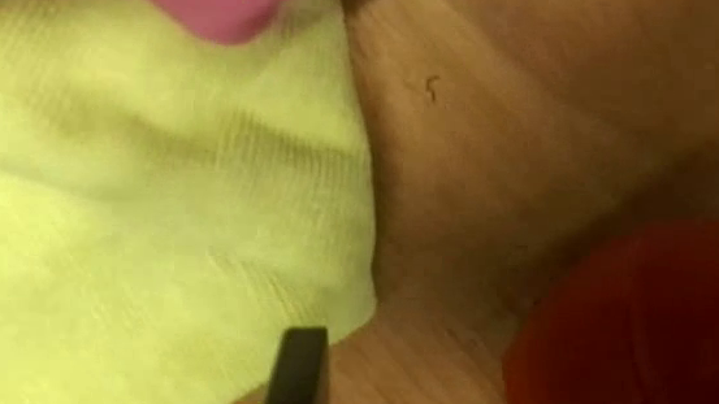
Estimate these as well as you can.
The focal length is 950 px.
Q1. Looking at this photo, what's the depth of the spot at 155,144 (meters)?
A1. 0.184

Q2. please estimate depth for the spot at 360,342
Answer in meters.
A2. 0.230

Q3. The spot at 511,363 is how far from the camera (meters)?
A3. 0.201

